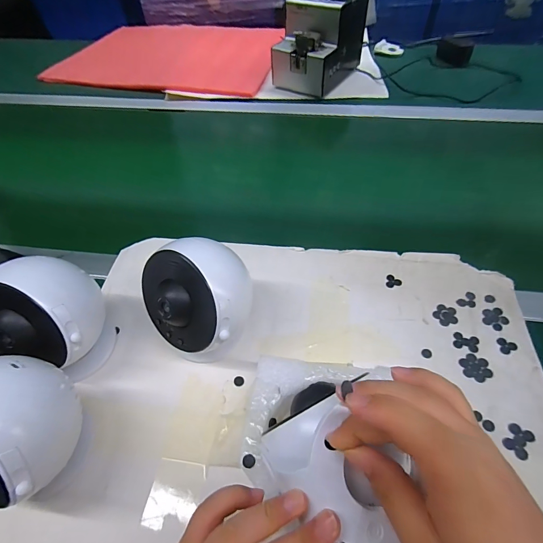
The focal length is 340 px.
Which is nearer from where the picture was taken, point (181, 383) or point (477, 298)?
point (181, 383)

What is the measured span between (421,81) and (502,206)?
15.04 inches

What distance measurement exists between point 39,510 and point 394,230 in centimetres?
114.1

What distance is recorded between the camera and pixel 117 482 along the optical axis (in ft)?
0.944

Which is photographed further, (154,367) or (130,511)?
(154,367)

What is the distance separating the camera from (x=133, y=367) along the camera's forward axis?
35.4cm

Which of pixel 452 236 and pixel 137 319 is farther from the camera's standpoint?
pixel 452 236

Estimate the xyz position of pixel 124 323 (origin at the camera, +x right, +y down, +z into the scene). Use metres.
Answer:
(-0.172, 0.061, 0.390)

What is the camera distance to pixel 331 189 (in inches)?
50.72

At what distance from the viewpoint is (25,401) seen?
242mm

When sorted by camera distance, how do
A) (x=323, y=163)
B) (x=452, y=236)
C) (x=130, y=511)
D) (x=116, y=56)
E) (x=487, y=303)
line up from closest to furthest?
(x=130, y=511) < (x=487, y=303) < (x=116, y=56) < (x=452, y=236) < (x=323, y=163)

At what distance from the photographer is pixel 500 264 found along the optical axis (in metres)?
0.883

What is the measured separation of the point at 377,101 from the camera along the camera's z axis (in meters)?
0.726

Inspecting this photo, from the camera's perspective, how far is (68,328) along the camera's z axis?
288 mm

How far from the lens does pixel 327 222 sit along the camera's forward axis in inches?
53.11

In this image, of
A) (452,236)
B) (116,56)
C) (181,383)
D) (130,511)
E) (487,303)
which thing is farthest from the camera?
(452,236)

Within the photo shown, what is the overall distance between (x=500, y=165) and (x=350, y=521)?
0.939m

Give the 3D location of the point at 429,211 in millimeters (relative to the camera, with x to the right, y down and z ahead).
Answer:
(496, -186, 1063)

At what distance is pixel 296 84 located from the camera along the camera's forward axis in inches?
28.73

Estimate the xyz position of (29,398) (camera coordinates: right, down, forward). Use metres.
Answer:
(-0.179, 0.094, 0.244)

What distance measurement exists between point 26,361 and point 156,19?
3.717 ft

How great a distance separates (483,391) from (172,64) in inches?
39.12

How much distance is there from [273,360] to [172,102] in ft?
2.185
